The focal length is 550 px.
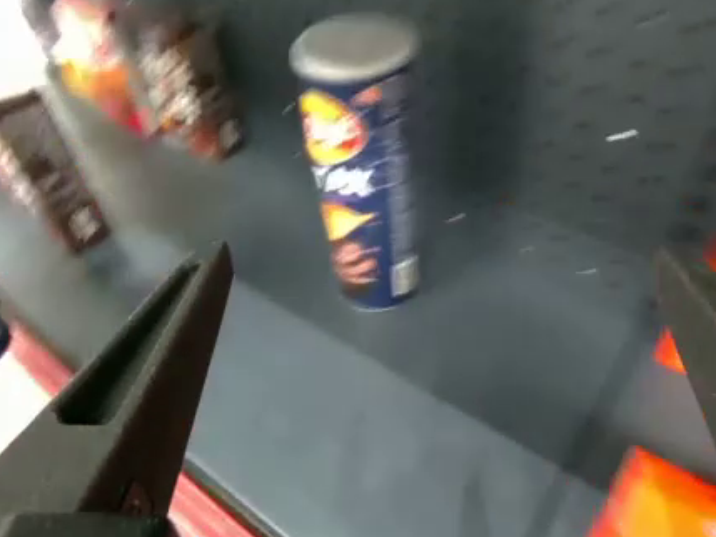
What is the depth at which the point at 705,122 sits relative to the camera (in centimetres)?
34.7

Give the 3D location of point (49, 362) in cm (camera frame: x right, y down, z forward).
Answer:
(-23.6, 7.3, 43.9)

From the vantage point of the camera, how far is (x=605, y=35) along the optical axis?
0.358m

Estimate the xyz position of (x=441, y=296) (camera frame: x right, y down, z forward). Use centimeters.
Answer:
(7.0, 2.3, 44.8)

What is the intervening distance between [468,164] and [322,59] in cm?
21.5

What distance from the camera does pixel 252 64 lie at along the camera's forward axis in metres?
0.600

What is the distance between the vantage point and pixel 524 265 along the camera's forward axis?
457mm

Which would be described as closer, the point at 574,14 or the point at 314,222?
the point at 574,14

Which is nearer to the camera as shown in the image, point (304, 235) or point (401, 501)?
point (401, 501)

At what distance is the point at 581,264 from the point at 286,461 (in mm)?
279

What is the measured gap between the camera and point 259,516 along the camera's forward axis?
34.0 cm

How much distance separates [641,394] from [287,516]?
25.0cm

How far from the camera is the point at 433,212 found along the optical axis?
1.672 feet

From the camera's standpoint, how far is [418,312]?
1.438 feet

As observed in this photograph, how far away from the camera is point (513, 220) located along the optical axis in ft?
1.577

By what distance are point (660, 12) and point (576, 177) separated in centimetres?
13.5

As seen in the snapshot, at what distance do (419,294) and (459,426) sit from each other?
4.88 inches

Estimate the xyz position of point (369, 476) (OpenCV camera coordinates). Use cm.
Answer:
(0.8, 13.3, 34.7)

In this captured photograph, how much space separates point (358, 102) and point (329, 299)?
18.8cm

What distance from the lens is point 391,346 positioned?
1.373ft

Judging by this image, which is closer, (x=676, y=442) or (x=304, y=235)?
(x=676, y=442)
